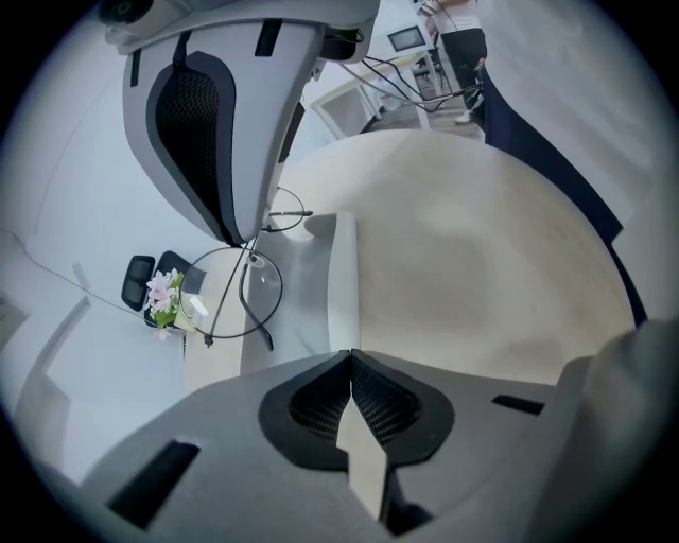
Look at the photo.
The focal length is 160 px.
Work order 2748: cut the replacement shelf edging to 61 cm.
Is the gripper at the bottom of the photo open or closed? The gripper is closed, with its fingertips meeting.
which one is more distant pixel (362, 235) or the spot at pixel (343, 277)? Pixel (362, 235)
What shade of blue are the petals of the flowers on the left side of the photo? They are not blue; they are pale pink.
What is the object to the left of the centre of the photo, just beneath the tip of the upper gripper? It is a pair of eyeglasses with thin, dark frames.
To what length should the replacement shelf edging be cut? 61 cm
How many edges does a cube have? Twelve edges
